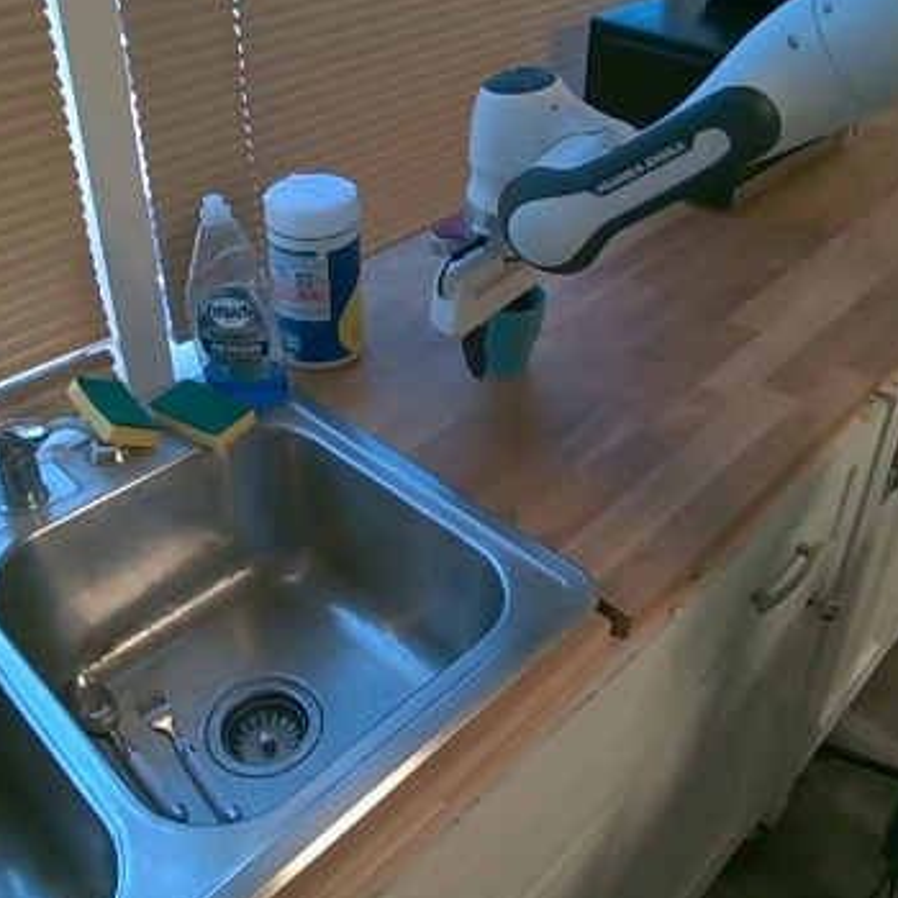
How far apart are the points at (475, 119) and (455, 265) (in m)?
0.143
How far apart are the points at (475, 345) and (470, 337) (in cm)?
1.0
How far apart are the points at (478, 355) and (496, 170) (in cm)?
22.7
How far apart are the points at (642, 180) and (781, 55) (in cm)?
13.7
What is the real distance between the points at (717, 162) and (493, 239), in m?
0.280
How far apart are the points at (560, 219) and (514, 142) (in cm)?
12.1
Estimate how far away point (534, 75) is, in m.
0.956
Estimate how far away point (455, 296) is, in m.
1.017
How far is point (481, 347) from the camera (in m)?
1.107
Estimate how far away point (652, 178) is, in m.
0.818
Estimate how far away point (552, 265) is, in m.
0.892
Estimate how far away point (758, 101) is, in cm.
76.5
